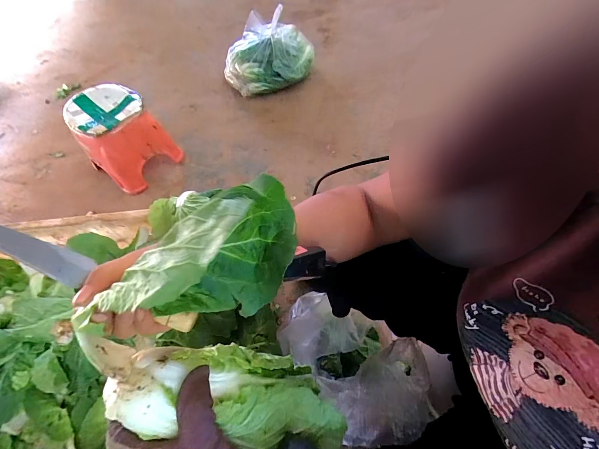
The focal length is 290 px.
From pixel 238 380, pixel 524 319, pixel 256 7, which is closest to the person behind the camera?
pixel 524 319

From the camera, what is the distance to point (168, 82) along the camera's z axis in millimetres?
1370

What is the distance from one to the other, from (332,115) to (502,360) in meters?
1.123

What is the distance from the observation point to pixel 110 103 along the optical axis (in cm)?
99.1

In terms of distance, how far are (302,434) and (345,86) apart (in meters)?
1.270

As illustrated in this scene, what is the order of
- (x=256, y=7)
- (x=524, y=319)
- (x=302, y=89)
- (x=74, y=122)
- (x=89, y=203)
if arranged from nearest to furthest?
(x=524, y=319) → (x=74, y=122) → (x=89, y=203) → (x=302, y=89) → (x=256, y=7)

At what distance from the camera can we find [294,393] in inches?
11.11

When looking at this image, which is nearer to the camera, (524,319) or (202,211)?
(202,211)

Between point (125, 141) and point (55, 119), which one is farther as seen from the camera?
point (55, 119)

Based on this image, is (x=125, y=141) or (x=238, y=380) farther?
(x=125, y=141)

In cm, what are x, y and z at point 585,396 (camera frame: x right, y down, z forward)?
(19.8, 11.9, 20.4)

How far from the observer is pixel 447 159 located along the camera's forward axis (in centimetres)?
130.2

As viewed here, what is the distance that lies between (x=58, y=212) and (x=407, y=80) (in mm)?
1451

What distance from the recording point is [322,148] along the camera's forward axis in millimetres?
1161

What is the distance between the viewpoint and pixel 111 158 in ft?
3.201

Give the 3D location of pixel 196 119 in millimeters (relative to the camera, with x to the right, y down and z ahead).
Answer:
(-454, -465, 1298)

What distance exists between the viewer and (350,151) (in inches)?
44.63

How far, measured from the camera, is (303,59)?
1.275 metres

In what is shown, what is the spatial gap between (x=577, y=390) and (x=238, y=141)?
3.885 ft

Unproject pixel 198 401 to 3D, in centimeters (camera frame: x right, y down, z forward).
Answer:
(-8.1, 14.2, 23.5)

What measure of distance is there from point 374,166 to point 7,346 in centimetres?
104.5

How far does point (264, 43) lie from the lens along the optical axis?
1.207m

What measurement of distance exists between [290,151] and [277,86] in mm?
354
